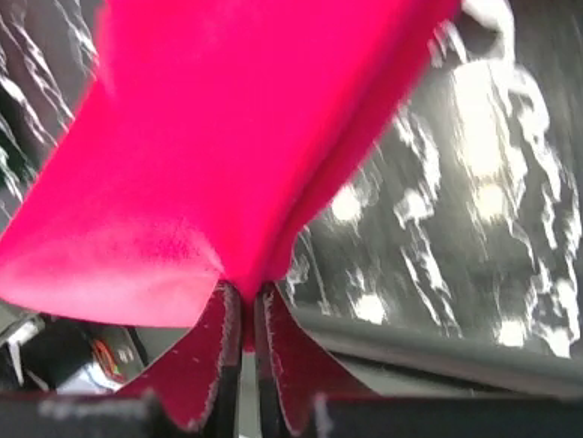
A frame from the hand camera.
### Which is closer: pixel (98, 349), pixel (513, 133)? Use a full sentence.
Of pixel (98, 349) and pixel (513, 133), the one in front from the camera's view is pixel (513, 133).

### Which is closer: pixel (188, 0), pixel (347, 386)? Use a full sentence.
Of pixel (188, 0) and pixel (347, 386), the one in front from the camera's view is pixel (347, 386).

### How far is pixel (570, 128) to pixel (487, 63)? Use a full sentence.
Measured point to point, pixel (570, 128) and pixel (487, 63) are 4.2 cm apart.

### i need the depth for pixel (571, 175)
Use a full sentence.
The range from the camera to pixel (571, 175) is 25.4 cm.

### how far is pixel (571, 175) from pixel (188, 0) in real life
Use a full sentence.
Measured point to point, pixel (188, 0) and pixel (571, 175) are 19.2 cm apart.

